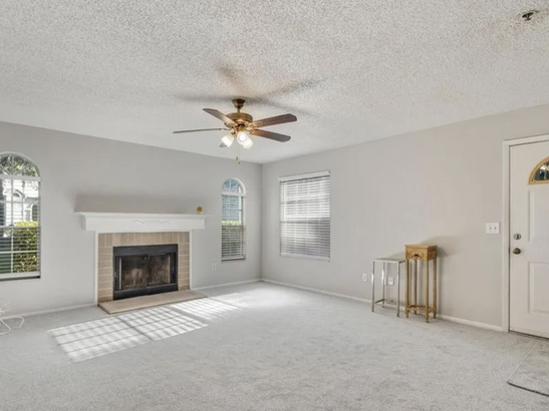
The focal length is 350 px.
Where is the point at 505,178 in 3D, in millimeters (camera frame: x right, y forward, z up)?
(2572, 3959, 297)

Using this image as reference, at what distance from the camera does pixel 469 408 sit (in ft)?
7.72

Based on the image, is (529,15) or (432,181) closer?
(529,15)

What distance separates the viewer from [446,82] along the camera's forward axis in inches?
124

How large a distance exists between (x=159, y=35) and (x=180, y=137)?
2811 mm

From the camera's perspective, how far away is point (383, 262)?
4876mm

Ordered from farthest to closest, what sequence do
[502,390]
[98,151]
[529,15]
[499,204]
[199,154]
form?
[199,154] > [98,151] > [499,204] > [502,390] > [529,15]

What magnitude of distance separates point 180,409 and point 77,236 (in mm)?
3467

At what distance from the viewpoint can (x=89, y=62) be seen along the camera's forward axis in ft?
8.76

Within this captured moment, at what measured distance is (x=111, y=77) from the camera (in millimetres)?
2953

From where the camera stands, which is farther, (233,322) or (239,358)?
(233,322)

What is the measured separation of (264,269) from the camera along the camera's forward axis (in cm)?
702

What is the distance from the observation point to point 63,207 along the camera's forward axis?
470 cm

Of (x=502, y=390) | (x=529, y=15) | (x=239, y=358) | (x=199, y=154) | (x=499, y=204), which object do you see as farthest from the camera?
(x=199, y=154)

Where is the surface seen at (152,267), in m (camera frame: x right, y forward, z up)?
(-2.00, 5.58, -1.01)

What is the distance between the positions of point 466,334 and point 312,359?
6.19 feet

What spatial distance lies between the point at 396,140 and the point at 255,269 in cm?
366

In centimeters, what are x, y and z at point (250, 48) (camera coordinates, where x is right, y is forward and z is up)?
(-18, 250, 114)

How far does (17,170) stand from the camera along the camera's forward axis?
4.41 m

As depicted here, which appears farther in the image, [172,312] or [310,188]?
[310,188]

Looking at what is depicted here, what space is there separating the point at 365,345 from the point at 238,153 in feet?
12.0

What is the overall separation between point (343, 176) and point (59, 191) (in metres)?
4.22

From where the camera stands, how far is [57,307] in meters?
4.59
